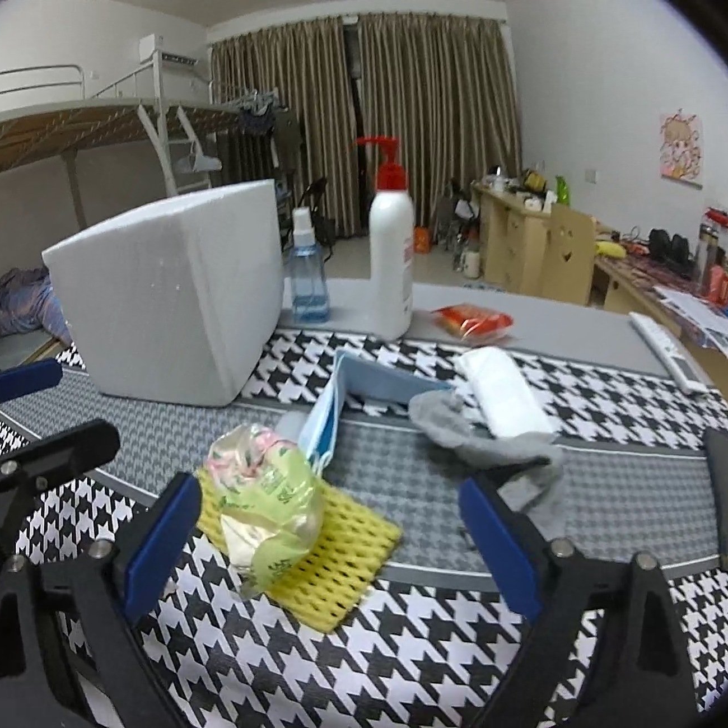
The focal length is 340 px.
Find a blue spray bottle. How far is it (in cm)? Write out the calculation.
Pixel: (307, 275)
Edge pixels: (286, 266), (324, 263)
Apparent size = √((324 − 286)² + (266 − 263)²) = 38 px
Real size ≈ 4.0 cm
Distance from the camera = focal length × real size ÷ apparent size = 340 × 4.0 ÷ 38 = 35.8 cm
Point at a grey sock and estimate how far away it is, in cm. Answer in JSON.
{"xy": [492, 443], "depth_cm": 16.5}
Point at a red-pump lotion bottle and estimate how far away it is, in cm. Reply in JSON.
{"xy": [391, 258], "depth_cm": 28.8}
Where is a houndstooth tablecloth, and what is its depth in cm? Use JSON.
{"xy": [386, 633], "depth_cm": 13.0}
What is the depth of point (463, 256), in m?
2.50
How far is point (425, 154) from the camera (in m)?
2.88
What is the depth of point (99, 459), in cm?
10.6
